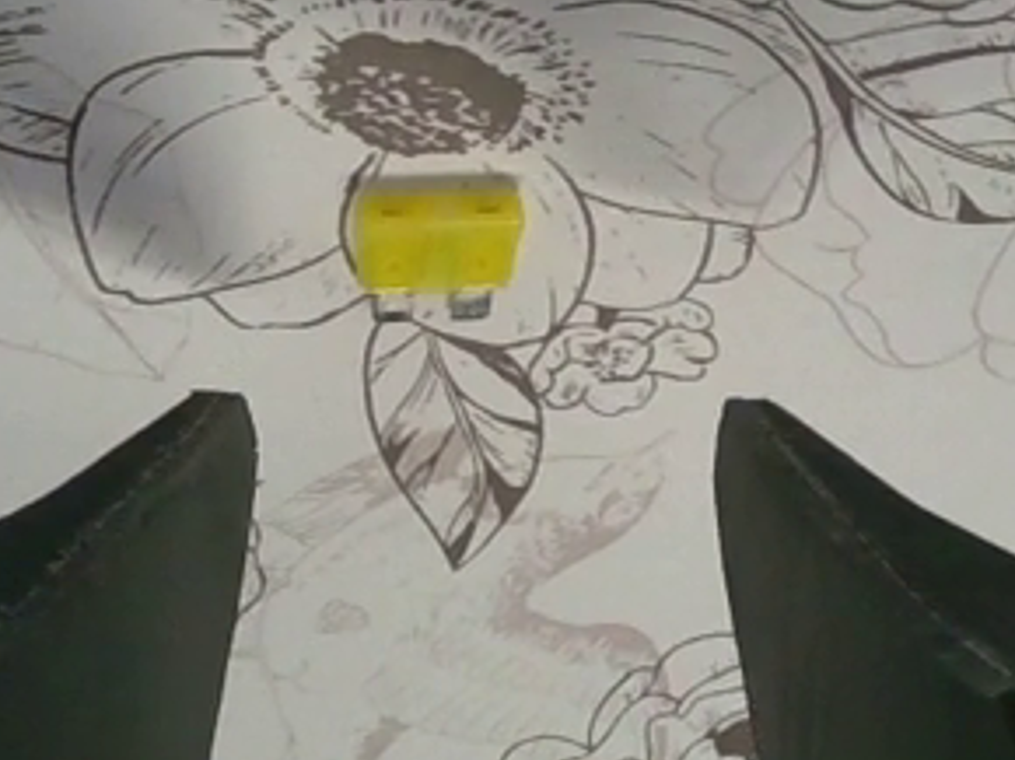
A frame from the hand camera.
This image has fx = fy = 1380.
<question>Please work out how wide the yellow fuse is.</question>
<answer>1.9 centimetres</answer>
